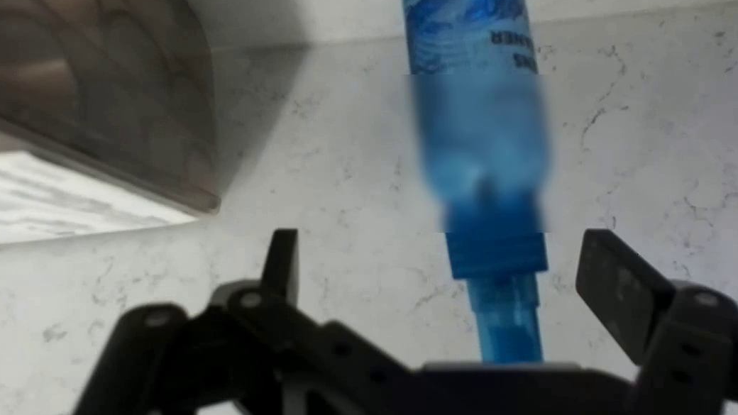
Query: Estimate depth: the spot at x=423, y=395.
Result: 8 centimetres
Query: Estimate depth: the spot at x=211, y=55.
Result: 22 centimetres
Query: Estimate depth: the spot at x=504, y=383.
Result: 9 centimetres
Query: Estimate depth: the smoky brown box at x=94, y=62.
Result: 11 centimetres
Query: Estimate depth: the spot at x=365, y=18.
Result: 21 centimetres
